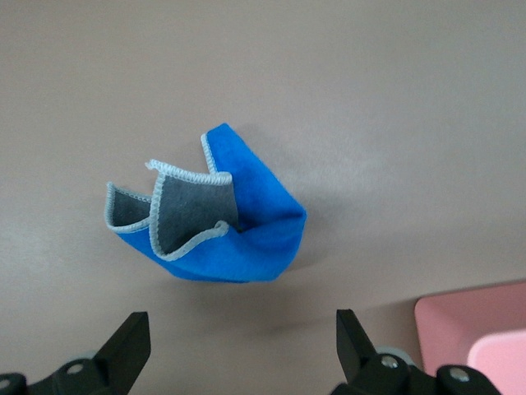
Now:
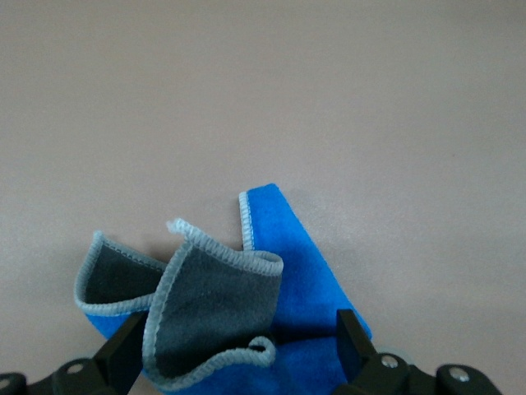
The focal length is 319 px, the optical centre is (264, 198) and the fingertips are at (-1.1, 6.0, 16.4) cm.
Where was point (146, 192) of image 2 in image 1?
[137, 150]
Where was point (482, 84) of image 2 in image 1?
out of view
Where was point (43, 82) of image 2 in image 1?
[38, 83]
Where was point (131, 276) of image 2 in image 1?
[140, 210]
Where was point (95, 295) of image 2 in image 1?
[119, 222]
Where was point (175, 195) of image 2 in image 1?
[158, 147]
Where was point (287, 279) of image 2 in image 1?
[242, 188]
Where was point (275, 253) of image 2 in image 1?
[229, 171]
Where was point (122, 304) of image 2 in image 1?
[136, 221]
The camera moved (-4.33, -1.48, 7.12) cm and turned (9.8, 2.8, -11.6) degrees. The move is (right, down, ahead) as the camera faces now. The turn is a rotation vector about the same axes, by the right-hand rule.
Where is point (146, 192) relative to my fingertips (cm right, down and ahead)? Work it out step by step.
In image 1: (137, 150)
Lens distortion: small
With the camera's turn undone = (137, 150) rotated by (-9.8, -2.8, 11.6) degrees = (128, 178)
Disparity in x = 128 − 146 = -18 px
Pixels from centre = 128 − 264 = -136 px
Depth = (focal length × move right − pixels from centre × move ahead) / disparity = (319 × (-4.33) − (-136) × 7.12) / (-18) = (-1381.27 − (-968.32)) / (-18) = -412.95 / (-18) = 22.9 cm
Right of the camera = (x − centre x) × depth / focal length = (146 − 264) × 22.9 / 319 = -8.5 cm
Down from the camera = (y − centre y) × depth / focal length = (192 − 198) × 22.9 / 319 = -0.4 cm
From the fingertips = (right, down, depth) − fingertips = (-8.5, -0.4, 22.9) − (-1.1, 6.0, 16.4) = (-7.4, -6.4, 6.5) cm
Would closing now pinch that exact spot? no
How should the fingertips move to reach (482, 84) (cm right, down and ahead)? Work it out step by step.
In image 1: out of view, so can't triangulate
Depth ≈ 23.2 cm
Right of the camera ≈ 16.1 cm
Down from the camera ≈ -8.4 cm
From the fingertips = (right, down, depth) − fingertips = (16.1, -8.4, 23.2) − (-1.1, 6.0, 16.4) = (17.2, -14.4, 6.8) cm
Would closing now pinch that exact spot? no
